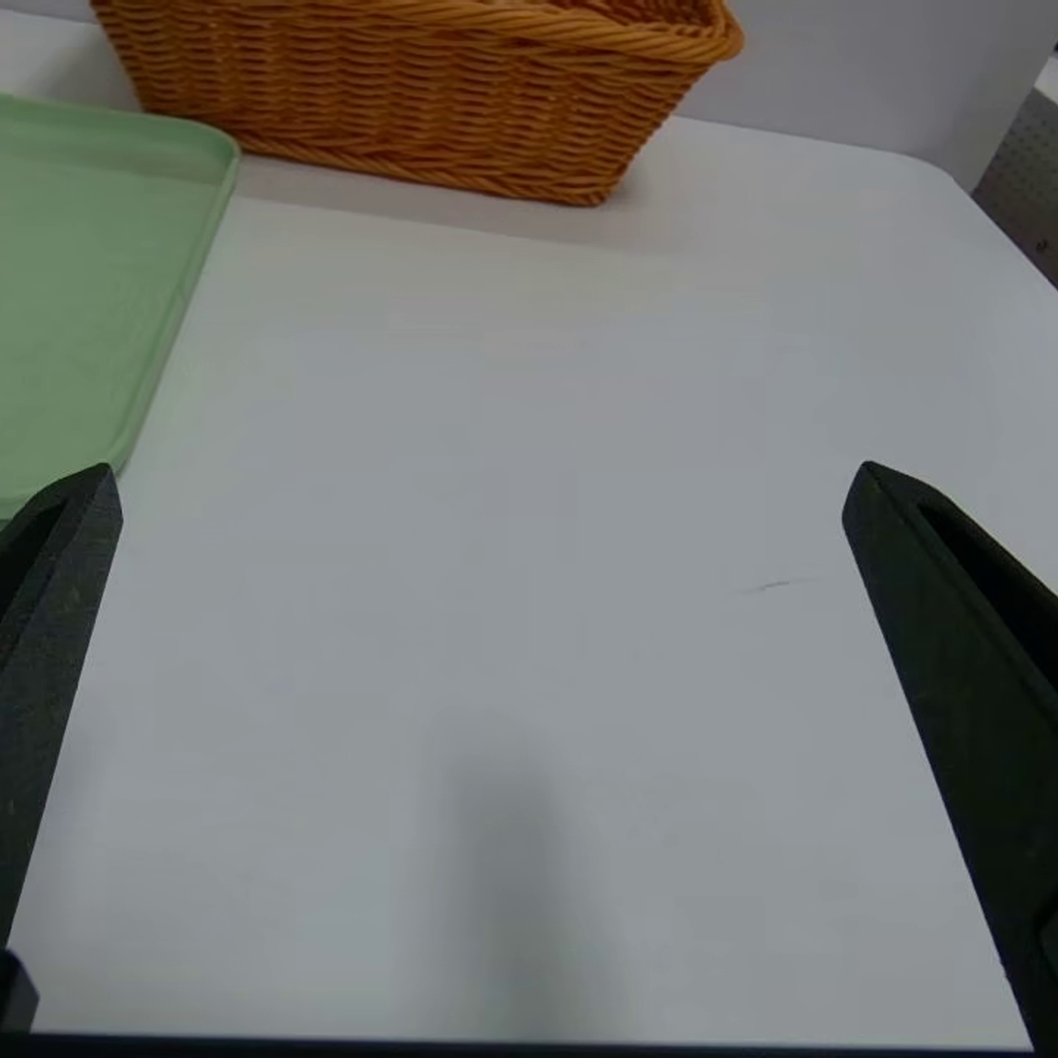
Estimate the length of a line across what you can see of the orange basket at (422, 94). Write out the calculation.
Actual span ≈ 24.2 cm
Edges: (140, 103), (678, 103)
Apparent span = 678 - 140 = 538 px
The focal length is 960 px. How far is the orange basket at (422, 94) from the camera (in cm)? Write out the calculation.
Distance = focal length · actual span / apparent span = 960 · 24.2 / 538 = 43.2 cm
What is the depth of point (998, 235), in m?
0.504
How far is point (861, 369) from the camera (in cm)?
37.9
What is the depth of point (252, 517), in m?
0.271
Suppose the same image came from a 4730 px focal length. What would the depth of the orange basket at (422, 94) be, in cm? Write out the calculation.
Distance = focal length · actual span / apparent span = 4730 · 24.2 / 538 = 212.8 cm
